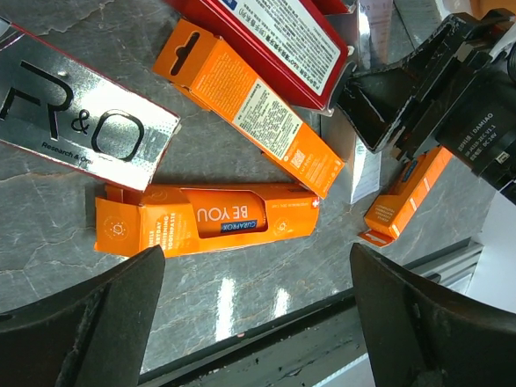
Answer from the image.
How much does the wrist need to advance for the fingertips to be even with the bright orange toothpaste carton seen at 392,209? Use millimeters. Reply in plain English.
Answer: Counting only the direction the gripper points, the bright orange toothpaste carton seen at 392,209 is ahead of the jaw tips by 172 mm.
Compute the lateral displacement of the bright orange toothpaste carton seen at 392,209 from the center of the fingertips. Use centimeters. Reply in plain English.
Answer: Compared with the fingertips, the bright orange toothpaste carton seen at 392,209 sits off to the side by 15.5 cm to the right.
